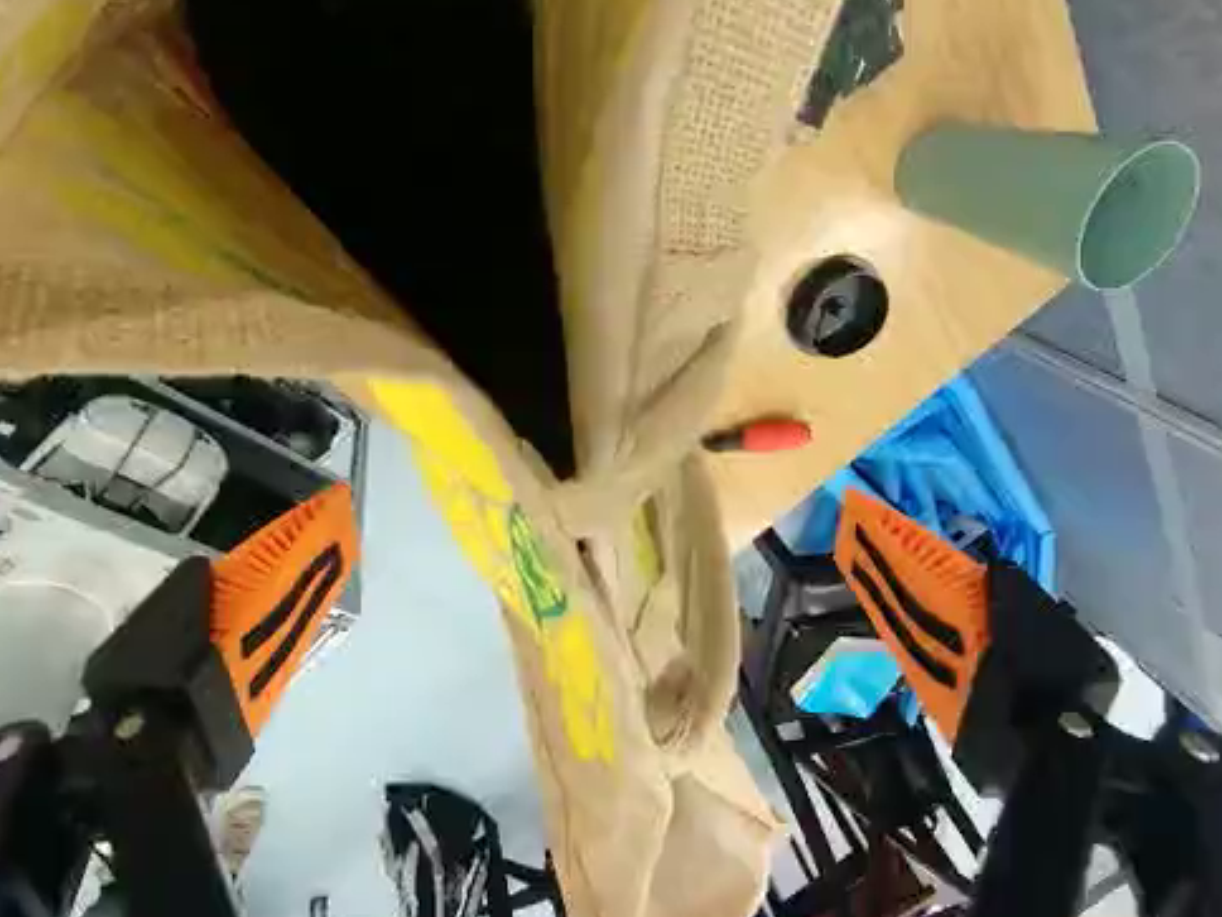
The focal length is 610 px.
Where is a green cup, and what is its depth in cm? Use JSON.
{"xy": [1091, 190], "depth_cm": 33.1}
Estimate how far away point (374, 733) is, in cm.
166.1
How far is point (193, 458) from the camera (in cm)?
73.7
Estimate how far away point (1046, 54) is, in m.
0.468
